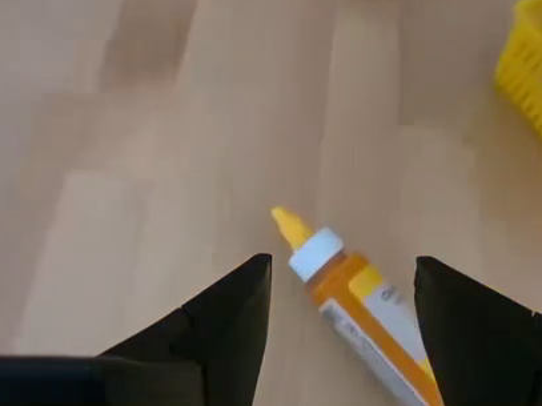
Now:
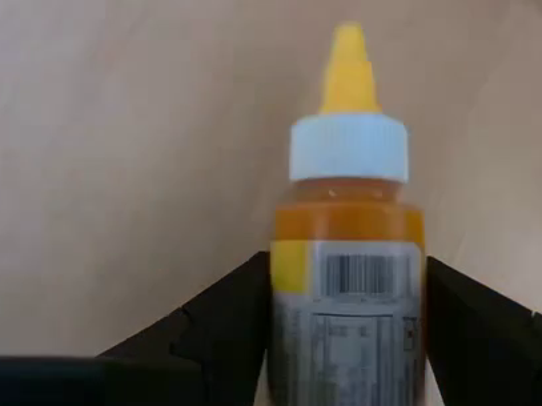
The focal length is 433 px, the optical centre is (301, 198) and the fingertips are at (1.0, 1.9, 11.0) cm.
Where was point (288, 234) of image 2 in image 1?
[324, 299]
